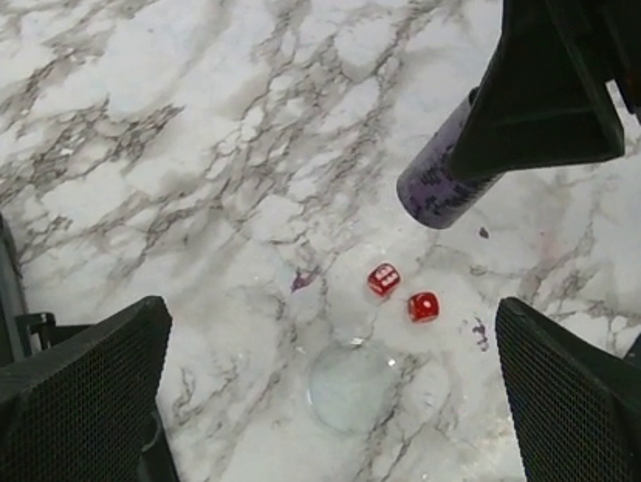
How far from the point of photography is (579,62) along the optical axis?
0.211 meters

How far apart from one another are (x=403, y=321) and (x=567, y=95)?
0.234 metres

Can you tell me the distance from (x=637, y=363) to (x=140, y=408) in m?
0.421

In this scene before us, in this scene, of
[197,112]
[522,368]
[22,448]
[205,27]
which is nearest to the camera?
[22,448]

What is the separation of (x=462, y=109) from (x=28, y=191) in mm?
317

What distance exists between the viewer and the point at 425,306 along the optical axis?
422 mm

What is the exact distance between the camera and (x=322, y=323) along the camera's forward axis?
16.75 inches

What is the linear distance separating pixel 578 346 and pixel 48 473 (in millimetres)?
91

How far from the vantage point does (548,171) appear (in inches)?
19.86

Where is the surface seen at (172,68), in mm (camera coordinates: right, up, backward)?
(-119, 139, -498)

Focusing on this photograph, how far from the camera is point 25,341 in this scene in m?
0.348

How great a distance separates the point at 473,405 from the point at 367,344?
8.4 centimetres

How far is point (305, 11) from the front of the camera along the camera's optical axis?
54.2 centimetres

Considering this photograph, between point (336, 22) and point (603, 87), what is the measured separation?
36.2 cm

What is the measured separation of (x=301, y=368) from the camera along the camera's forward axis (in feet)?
1.347

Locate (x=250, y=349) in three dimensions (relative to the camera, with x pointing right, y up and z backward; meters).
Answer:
(-0.047, -0.073, -0.412)

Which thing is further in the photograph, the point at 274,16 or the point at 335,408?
the point at 274,16

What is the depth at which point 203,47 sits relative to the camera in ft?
1.678

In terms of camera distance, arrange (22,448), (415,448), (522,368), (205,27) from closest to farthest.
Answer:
(22,448) < (522,368) < (415,448) < (205,27)

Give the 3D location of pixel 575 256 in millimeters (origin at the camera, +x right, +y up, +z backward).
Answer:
(204, -12, -474)

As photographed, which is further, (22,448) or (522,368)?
(522,368)

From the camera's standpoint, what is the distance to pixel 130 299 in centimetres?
41.6

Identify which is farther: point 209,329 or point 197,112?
point 197,112
